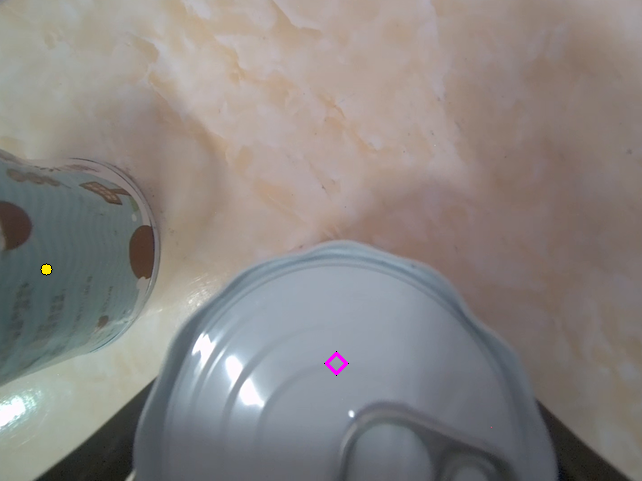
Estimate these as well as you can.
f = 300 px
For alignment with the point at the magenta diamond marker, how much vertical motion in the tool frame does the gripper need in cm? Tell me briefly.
Move 3.6 centimeters up.
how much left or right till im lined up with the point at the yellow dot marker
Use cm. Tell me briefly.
Roughly 7.0 centimeters to the left.
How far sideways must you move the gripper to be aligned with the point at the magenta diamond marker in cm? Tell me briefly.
Close to 0.2 centimeters to the right.
